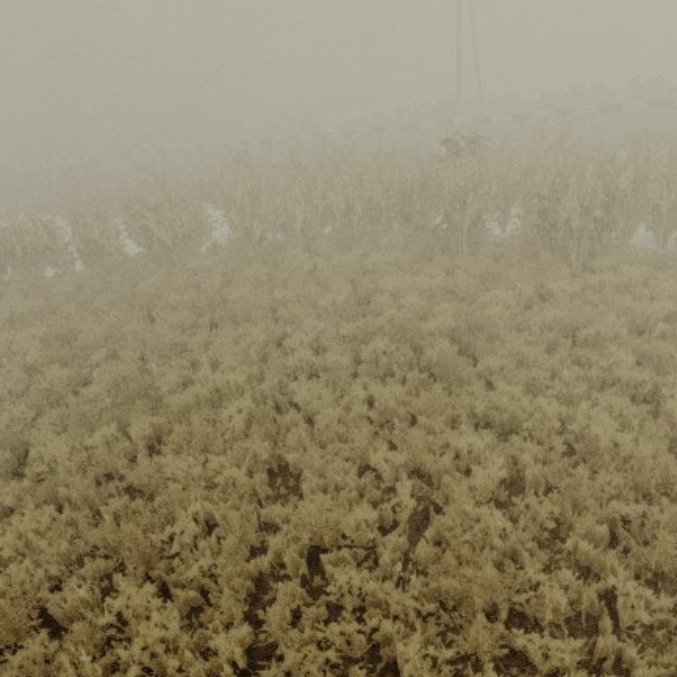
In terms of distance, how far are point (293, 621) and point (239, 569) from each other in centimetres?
79

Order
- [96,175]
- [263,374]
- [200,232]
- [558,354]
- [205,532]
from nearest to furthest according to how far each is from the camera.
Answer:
1. [205,532]
2. [558,354]
3. [263,374]
4. [200,232]
5. [96,175]

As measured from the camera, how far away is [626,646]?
3929mm

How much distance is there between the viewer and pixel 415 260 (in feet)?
38.5

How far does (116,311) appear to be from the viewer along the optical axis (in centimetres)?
1201

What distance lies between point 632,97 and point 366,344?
2574 centimetres

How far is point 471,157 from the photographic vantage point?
56.9ft

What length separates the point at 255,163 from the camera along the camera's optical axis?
30.0 metres

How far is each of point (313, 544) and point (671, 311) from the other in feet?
24.8

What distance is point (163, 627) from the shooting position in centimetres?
441

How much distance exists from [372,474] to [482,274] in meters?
6.15

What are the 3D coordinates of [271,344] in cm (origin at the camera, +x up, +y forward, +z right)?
(-17, 952, -127)

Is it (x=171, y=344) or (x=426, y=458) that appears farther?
(x=171, y=344)

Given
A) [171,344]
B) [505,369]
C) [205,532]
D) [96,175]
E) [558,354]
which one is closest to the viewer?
[205,532]

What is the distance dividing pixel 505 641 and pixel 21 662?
4.50 metres

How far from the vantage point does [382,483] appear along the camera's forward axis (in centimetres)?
620

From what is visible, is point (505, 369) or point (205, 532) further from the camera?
point (505, 369)

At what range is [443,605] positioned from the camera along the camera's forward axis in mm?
4662

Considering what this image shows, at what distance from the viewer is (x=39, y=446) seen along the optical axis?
759 centimetres

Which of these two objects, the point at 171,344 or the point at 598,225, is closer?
the point at 171,344

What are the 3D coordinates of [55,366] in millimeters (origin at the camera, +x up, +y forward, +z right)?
(-564, 9232, -5253)
